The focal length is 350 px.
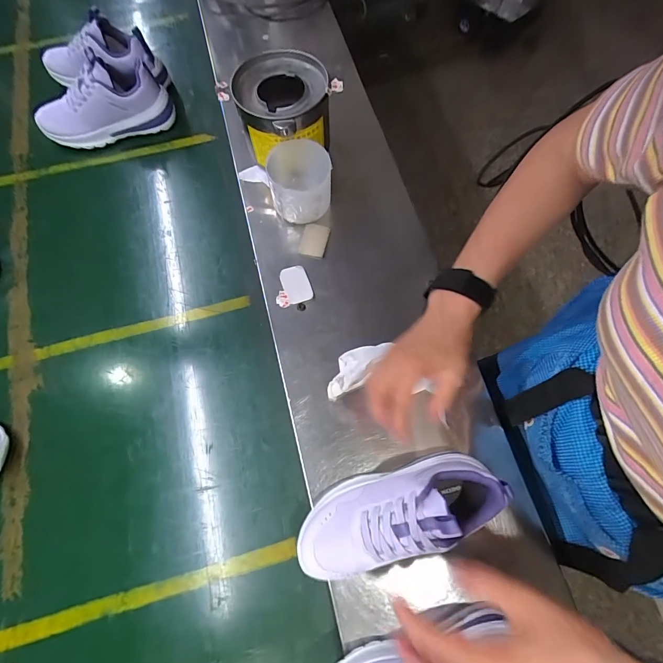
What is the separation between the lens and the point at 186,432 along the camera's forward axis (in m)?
0.49

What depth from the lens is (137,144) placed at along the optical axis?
0.64 metres

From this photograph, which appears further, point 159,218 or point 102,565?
point 159,218

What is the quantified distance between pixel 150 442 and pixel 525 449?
0.52 meters

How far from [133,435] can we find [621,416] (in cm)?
54.9

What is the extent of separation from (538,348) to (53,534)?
2.152 ft

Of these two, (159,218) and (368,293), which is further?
(159,218)

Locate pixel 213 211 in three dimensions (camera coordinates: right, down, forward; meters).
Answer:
(-0.204, -0.207, 0.607)

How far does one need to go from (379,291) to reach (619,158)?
31.4cm

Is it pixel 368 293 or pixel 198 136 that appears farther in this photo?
pixel 198 136

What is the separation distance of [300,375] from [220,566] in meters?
0.25

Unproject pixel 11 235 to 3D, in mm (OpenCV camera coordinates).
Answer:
(-534, -160, 586)

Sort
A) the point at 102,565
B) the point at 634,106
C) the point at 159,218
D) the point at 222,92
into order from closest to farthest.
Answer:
the point at 634,106
the point at 102,565
the point at 222,92
the point at 159,218

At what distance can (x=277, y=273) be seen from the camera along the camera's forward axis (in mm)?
527

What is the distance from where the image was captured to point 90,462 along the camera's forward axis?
46.9cm

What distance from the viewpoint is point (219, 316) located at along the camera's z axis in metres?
0.54

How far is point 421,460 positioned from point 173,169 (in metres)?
0.62

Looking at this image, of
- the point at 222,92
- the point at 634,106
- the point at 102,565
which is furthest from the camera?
the point at 222,92

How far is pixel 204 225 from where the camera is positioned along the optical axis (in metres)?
0.60

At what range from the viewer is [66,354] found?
52.2 centimetres

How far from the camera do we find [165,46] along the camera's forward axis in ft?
2.40

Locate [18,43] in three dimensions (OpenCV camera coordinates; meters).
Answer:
(-0.659, -0.607, 0.739)

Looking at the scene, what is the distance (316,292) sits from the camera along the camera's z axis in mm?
520
